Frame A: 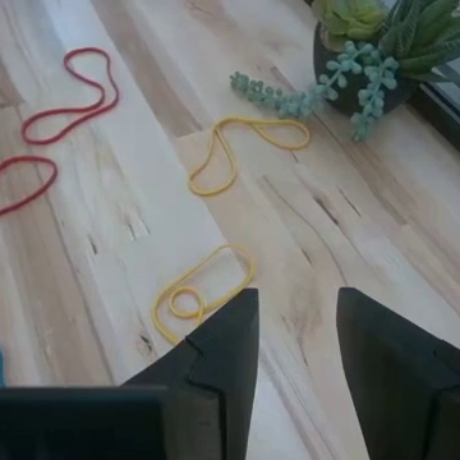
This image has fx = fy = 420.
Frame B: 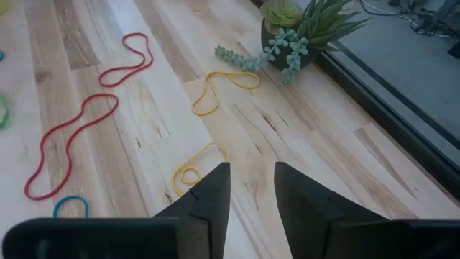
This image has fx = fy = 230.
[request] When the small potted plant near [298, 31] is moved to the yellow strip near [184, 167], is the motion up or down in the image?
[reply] Down.
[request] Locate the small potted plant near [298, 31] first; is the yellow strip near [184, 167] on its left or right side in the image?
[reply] Left.
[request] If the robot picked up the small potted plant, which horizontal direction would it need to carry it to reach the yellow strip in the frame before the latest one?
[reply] Left.
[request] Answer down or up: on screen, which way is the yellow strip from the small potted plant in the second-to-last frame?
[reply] Down.
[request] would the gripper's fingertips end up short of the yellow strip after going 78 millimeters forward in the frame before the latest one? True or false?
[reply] True.
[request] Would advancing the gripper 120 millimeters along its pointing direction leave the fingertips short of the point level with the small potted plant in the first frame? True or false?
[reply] True.
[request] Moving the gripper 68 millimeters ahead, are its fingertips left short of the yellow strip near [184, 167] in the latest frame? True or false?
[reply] True.
